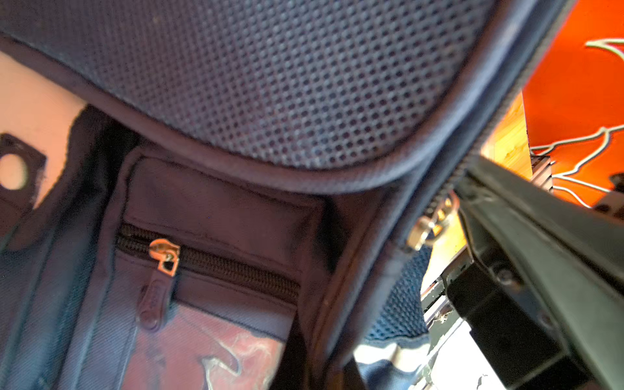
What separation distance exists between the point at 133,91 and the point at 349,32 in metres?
0.066

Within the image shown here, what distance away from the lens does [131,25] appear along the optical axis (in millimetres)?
66

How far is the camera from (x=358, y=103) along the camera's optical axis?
0.053 metres

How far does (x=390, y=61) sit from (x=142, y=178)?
10.6cm

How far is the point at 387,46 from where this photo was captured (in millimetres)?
51

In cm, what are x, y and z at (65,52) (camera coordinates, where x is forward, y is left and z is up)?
(6.9, 8.0, 4.0)

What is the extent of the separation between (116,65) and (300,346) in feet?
0.327

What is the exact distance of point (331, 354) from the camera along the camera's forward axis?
0.067 meters

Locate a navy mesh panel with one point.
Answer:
[304,84]

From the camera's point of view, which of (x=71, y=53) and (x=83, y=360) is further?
(x=83, y=360)

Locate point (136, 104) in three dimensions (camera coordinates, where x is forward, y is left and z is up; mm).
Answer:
(66, 55, 24)

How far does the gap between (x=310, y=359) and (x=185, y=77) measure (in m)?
0.085

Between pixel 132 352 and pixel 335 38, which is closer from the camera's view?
pixel 335 38

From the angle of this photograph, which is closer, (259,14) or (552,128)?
(259,14)

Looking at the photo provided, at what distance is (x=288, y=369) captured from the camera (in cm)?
6.1

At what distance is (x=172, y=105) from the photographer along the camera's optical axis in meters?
0.063

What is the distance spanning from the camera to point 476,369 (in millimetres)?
456

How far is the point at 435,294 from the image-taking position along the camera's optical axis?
37.4 cm
